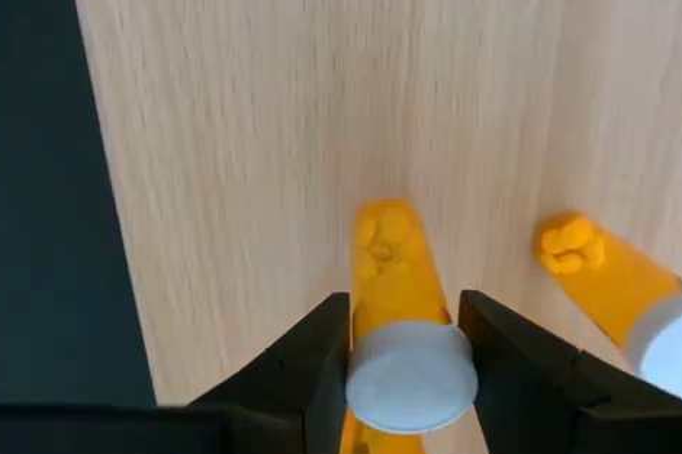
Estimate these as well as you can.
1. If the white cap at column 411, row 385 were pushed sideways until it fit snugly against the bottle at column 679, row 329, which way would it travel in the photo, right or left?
Right
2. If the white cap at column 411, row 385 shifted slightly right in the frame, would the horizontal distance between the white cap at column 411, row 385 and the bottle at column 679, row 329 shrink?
Yes
